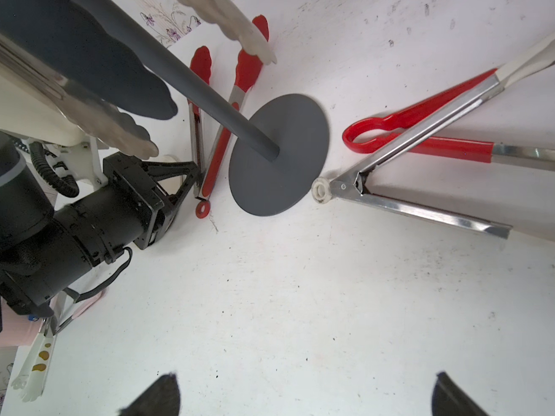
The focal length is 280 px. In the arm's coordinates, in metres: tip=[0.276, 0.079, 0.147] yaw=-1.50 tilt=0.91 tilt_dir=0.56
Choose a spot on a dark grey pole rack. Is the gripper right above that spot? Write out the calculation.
Dark grey pole rack: pixel (199, 94)
Where the gripper would land: (401, 358)
Offset right in the image ≈ -0.120 m
Offset up in the image ≈ 0.192 m
Image right, in the arm's axes = (cos(yaw), sin(yaw)) = (cos(-1.50), sin(-1.50)) = (0.071, -0.997)
Image up, in the arm's axes = (-sin(yaw), cos(yaw)) = (0.997, 0.071)
Move = offset right · image right + offset up · image up = -0.120 · (0.071, -0.997) + 0.192 · (0.997, 0.071) = (0.183, 0.133) m
New position = tip + move = (0.276, 0.079) + (0.183, 0.133) = (0.459, 0.212) m
Length of the move = √(0.183² + 0.133²) = 0.226 m
Lined up (within 0.02 m)? 0.226 ≥ 0.02, so no
